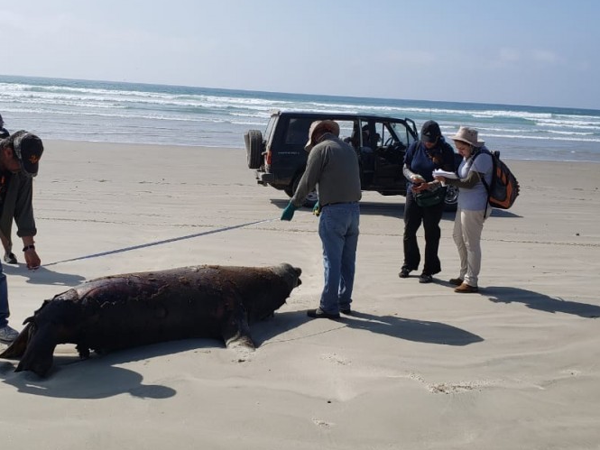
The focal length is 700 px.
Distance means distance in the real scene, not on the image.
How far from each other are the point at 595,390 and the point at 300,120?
918cm

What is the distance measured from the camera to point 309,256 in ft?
27.9

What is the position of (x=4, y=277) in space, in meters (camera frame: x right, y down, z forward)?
(-2.20, 0.39, 5.21)

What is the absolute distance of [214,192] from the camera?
1378cm

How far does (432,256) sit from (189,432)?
424cm

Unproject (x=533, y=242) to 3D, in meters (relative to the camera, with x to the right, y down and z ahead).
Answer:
(3.30, 0.24, 9.88)

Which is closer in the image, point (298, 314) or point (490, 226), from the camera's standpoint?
point (298, 314)

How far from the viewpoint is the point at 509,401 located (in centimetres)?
421

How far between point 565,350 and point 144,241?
5.54m

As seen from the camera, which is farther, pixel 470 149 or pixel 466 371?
pixel 470 149

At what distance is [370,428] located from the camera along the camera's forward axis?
383 cm

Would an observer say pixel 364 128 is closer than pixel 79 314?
No

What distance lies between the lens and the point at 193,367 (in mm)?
4688

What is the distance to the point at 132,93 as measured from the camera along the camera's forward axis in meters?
61.6

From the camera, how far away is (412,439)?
3.75 metres

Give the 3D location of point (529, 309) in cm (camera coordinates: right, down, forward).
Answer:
(205, 76, 625)

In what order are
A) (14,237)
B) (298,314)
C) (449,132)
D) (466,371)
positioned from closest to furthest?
(466,371), (298,314), (14,237), (449,132)

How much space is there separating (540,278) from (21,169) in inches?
213

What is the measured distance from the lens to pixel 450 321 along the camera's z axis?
5.89 meters

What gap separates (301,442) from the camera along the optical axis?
3669 millimetres

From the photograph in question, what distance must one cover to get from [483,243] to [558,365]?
4.86 meters

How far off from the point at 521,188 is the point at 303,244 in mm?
8942

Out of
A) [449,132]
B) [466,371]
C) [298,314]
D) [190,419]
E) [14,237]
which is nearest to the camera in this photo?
[190,419]
